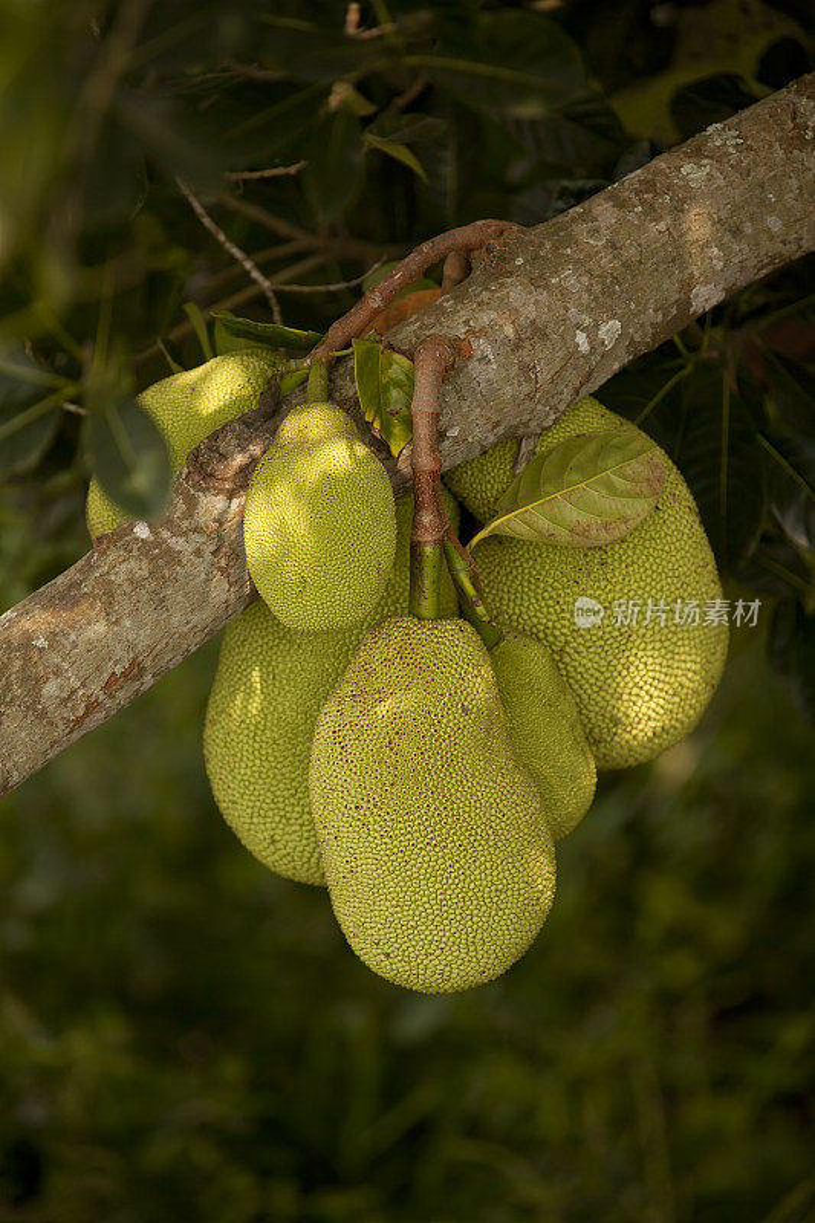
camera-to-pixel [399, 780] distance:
1.29 metres
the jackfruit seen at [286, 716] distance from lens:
1.44 metres
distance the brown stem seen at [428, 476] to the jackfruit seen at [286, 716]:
0.27 metres
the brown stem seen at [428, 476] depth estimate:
1.30 metres
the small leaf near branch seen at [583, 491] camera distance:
1.37 metres
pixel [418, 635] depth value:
1.34 metres
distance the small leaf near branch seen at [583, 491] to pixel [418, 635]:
0.19 metres
